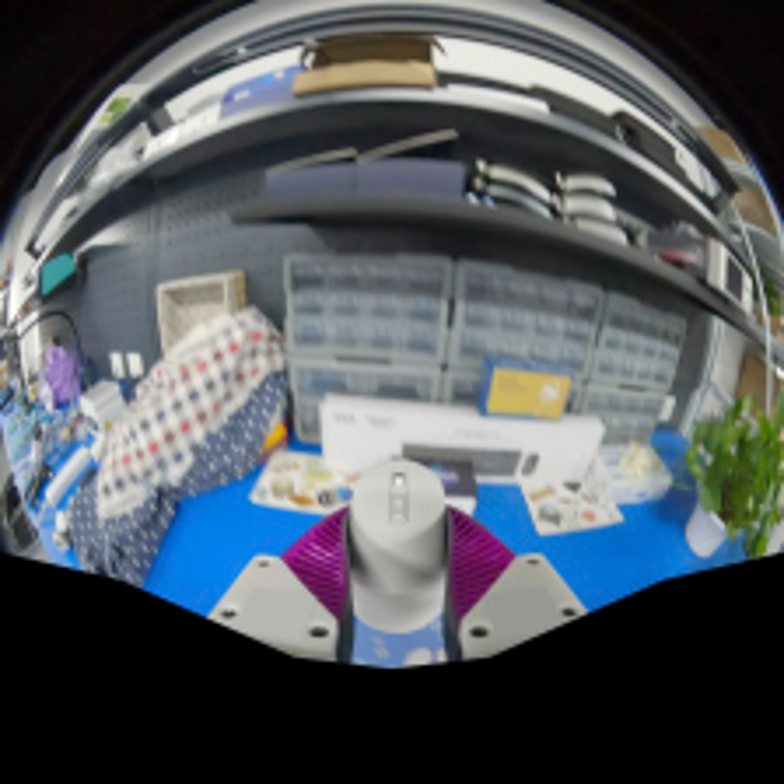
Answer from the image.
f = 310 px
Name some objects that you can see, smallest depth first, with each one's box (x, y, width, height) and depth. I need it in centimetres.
1. checkered cloth: [70, 308, 217, 276], 44.6 cm
2. yellow and blue box: [476, 357, 94, 63], 46.2 cm
3. sticker sheet: [522, 458, 101, 78], 47.1 cm
4. clear plastic drawer organizer: [448, 259, 154, 119], 47.6 cm
5. clear plastic drawer organizer: [284, 256, 168, 108], 49.9 cm
6. sticker sheet: [252, 452, 108, 62], 52.5 cm

